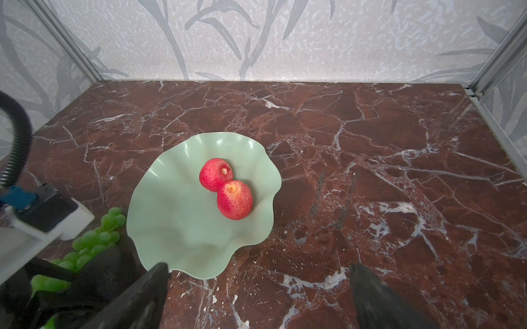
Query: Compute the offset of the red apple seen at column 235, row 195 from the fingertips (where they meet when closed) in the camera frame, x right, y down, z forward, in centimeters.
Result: [-3.1, -0.8, 18.1]
